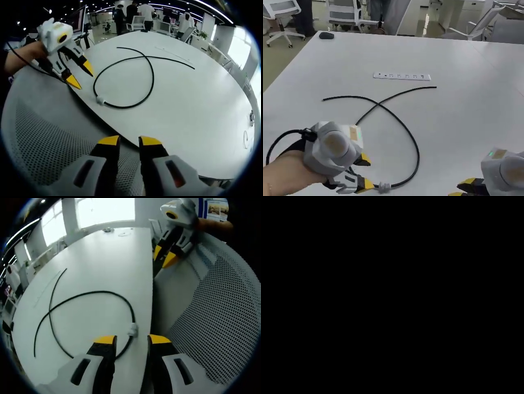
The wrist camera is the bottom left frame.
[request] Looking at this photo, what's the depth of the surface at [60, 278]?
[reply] 34.8 centimeters.
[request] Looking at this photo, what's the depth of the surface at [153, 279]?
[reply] 32.2 centimeters.
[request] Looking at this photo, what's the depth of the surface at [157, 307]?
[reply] 25.1 centimeters.
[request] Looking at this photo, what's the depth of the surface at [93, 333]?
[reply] 19.2 centimeters.
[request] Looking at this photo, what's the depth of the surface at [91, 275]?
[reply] 33.6 centimeters.
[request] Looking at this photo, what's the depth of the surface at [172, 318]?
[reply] 19.5 centimeters.
